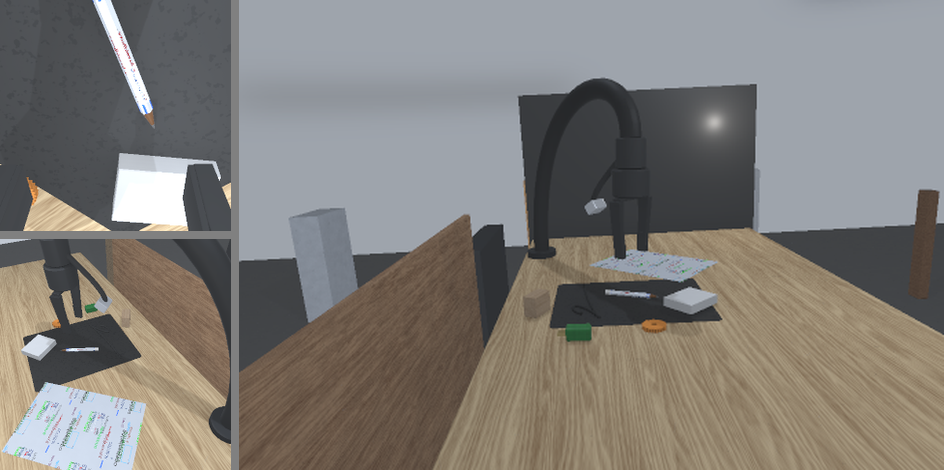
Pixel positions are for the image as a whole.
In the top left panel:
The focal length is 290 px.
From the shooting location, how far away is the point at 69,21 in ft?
0.624

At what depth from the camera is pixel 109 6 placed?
175 millimetres

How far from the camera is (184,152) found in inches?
10.16

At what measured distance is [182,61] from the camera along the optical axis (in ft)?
0.668
